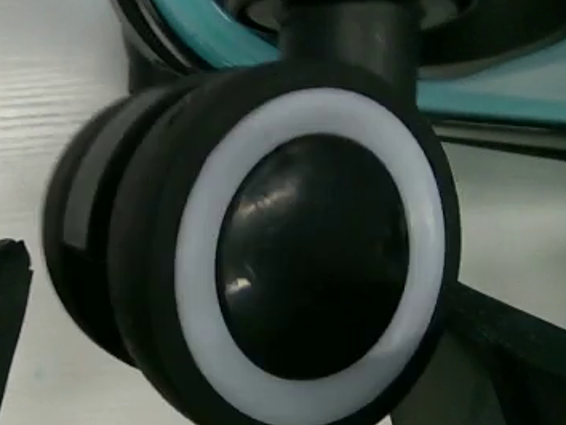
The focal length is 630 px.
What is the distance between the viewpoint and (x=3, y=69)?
0.939 ft

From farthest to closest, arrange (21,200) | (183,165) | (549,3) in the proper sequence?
(21,200), (549,3), (183,165)

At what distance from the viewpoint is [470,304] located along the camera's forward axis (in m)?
0.105

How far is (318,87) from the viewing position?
3.41 inches

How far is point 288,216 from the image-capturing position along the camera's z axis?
0.287 feet

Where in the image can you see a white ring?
[309,256]

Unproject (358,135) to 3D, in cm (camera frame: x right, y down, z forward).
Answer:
(1.1, -1.1, 9.1)

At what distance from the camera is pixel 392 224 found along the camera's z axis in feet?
0.310

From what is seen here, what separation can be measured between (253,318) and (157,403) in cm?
24.9

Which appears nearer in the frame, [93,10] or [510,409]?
[510,409]

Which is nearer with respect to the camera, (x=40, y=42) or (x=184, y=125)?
(x=184, y=125)

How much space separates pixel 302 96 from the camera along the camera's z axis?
86 mm

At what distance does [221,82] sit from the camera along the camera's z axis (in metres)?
0.084

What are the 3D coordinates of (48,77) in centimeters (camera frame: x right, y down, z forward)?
(-11.5, -6.6, 29.3)

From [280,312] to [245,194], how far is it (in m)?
0.017

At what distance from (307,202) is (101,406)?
0.256m

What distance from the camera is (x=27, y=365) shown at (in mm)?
295
